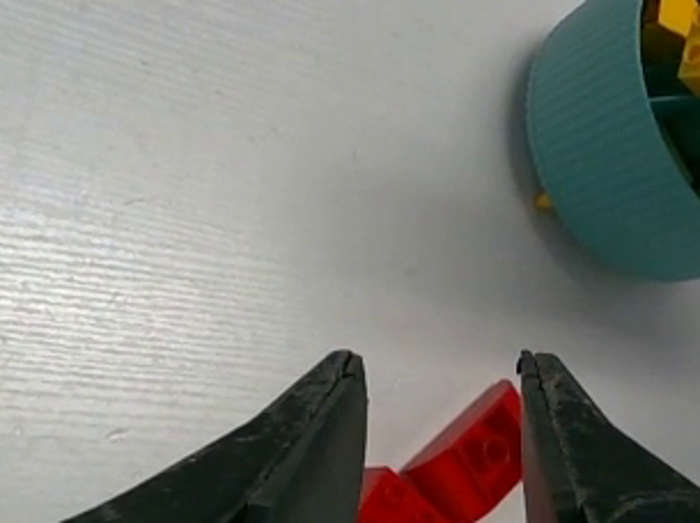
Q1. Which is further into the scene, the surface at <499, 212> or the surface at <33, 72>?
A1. the surface at <499, 212>

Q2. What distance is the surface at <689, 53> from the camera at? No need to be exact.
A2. about 0.34 m

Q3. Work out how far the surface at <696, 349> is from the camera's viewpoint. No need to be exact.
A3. about 0.45 m

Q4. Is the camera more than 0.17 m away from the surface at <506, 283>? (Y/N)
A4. Y

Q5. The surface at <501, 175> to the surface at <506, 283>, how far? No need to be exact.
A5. about 0.05 m

